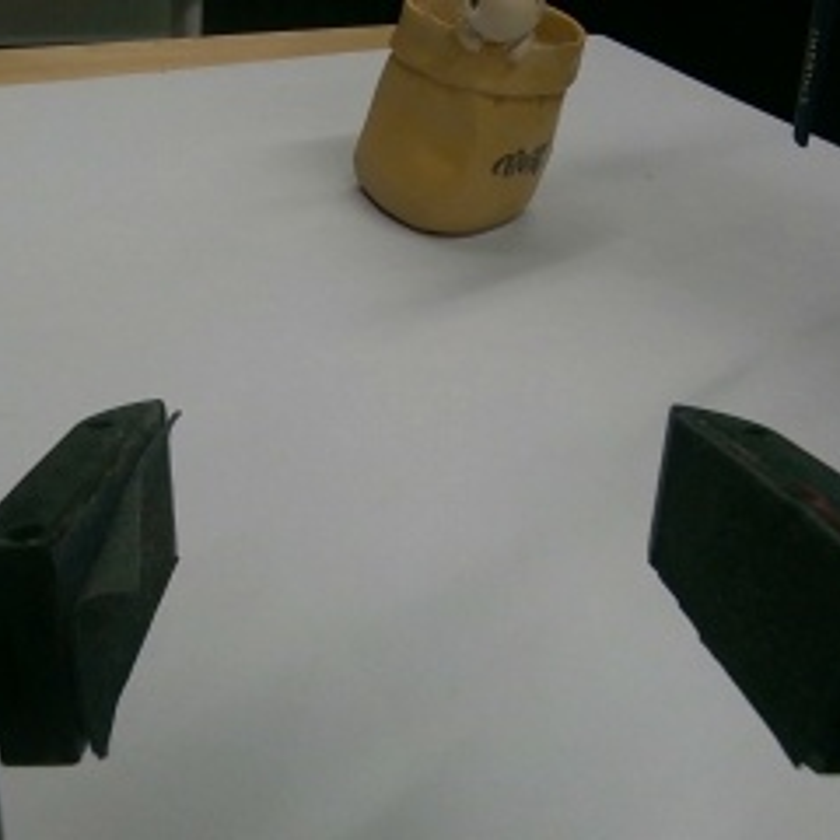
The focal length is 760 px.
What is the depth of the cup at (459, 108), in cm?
30.6
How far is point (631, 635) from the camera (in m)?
0.19
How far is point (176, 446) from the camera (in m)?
0.21
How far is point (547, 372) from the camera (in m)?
0.27
